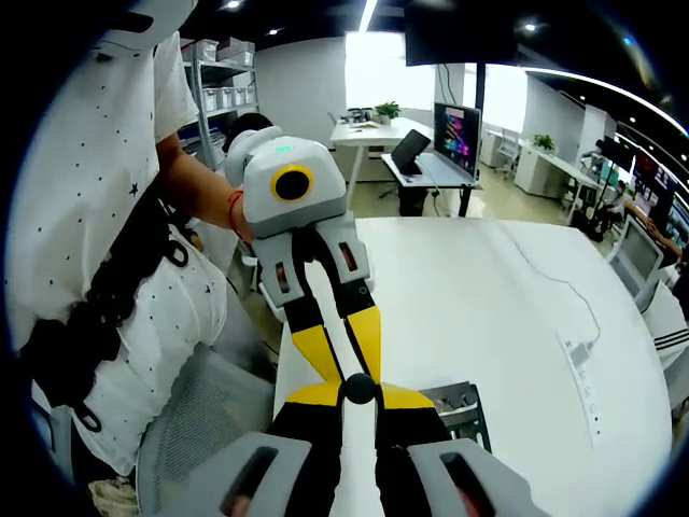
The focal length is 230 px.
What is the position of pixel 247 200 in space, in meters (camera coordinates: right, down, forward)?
(-0.073, -0.049, 0.137)

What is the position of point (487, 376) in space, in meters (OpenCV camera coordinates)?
(0.225, 0.175, 0.314)

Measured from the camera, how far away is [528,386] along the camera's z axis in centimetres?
28.5

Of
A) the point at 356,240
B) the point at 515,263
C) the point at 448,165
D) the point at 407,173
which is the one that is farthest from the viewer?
the point at 448,165

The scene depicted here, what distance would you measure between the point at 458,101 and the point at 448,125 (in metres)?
3.972

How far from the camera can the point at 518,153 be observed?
8.828 feet

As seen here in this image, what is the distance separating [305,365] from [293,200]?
287 mm

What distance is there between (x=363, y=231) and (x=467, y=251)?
0.287 metres

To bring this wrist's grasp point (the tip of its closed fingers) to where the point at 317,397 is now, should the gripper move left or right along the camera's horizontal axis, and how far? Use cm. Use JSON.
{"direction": "left", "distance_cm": 2.0}

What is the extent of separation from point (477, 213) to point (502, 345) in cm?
226.1

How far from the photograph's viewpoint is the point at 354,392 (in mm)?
115

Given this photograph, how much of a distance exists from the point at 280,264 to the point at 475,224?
26.16 inches

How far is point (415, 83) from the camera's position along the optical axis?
2964 millimetres

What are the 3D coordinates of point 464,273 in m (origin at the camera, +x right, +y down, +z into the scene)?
(0.255, -0.002, 0.490)

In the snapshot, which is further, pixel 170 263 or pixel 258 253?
pixel 170 263

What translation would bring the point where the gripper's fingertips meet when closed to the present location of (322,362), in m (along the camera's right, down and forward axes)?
(-0.023, -0.009, 0.002)

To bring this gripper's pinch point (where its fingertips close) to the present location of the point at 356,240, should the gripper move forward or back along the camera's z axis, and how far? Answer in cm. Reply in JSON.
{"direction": "forward", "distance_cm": 4.4}

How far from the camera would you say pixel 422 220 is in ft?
2.138

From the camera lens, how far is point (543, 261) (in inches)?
20.30

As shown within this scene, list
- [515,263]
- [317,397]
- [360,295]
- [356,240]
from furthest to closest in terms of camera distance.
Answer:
[515,263], [356,240], [360,295], [317,397]

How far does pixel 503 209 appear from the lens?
7.532 feet

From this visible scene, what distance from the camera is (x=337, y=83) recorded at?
9.728 feet

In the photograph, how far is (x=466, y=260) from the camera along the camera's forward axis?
52.3 cm

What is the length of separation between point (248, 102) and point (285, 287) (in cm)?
285.6

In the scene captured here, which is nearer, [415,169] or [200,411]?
[200,411]

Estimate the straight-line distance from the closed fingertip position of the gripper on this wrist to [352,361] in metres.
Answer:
0.243

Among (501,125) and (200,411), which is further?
(501,125)
